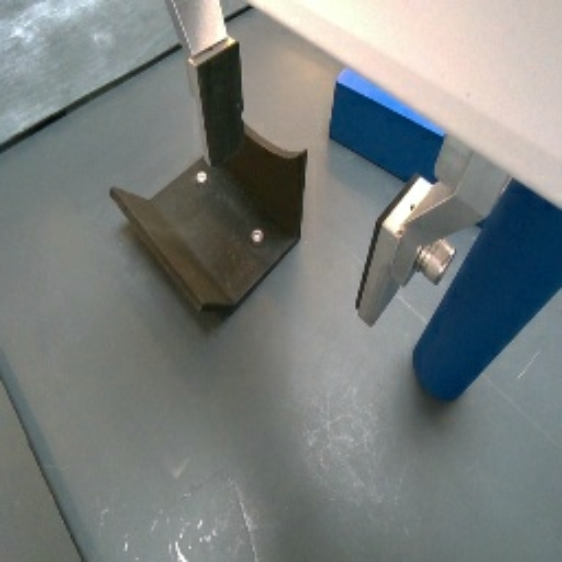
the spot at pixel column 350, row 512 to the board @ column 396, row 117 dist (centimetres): 25.0
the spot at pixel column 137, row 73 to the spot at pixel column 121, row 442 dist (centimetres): 33.1
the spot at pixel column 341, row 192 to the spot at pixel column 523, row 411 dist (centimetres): 19.6
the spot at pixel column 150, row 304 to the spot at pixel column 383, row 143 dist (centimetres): 24.1
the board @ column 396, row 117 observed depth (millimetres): 312
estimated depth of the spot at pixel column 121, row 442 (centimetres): 22.8
